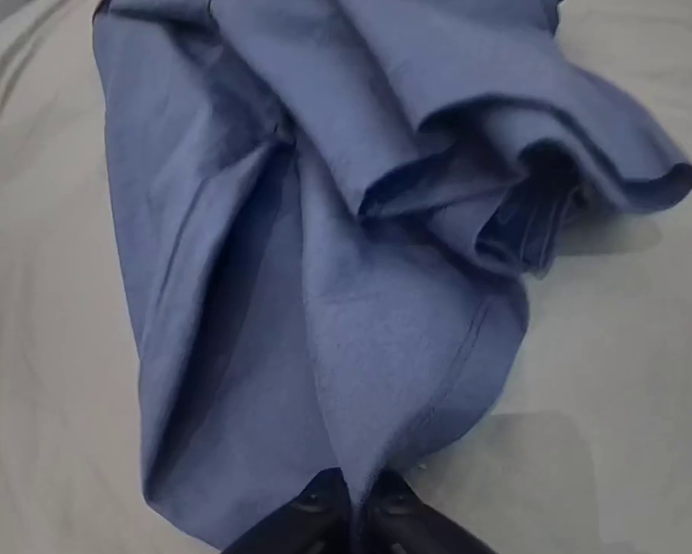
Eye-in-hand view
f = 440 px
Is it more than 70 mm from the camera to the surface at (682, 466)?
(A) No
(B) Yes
B

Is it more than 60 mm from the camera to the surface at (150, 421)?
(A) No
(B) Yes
B

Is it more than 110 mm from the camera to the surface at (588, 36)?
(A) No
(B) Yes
B

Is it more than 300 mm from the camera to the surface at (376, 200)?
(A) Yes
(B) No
B

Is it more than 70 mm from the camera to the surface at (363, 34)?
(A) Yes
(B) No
A

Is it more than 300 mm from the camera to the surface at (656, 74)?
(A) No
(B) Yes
A

